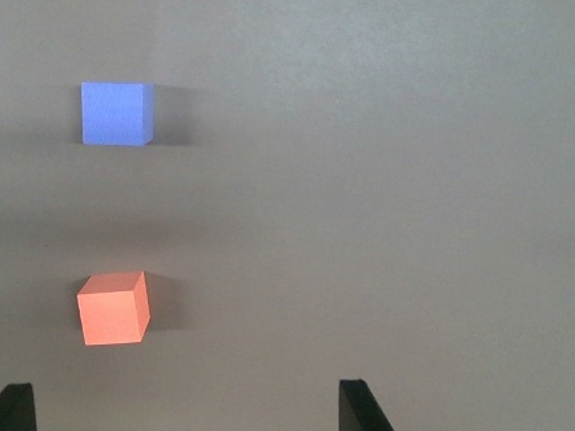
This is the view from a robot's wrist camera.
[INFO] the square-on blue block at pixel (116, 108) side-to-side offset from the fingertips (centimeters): left: 8.7
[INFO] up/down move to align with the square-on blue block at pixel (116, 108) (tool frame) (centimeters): up: 11.1
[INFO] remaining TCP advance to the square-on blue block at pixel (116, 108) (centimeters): 34.7
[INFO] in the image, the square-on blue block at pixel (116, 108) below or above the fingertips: above
